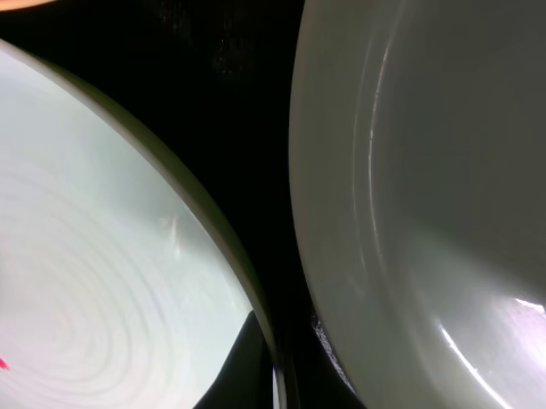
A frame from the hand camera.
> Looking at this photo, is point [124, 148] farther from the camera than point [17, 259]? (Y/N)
N
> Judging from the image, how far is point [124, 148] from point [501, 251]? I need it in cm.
about 8.3 centimetres
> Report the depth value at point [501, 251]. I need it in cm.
about 7.1 centimetres
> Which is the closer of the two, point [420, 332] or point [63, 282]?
point [420, 332]
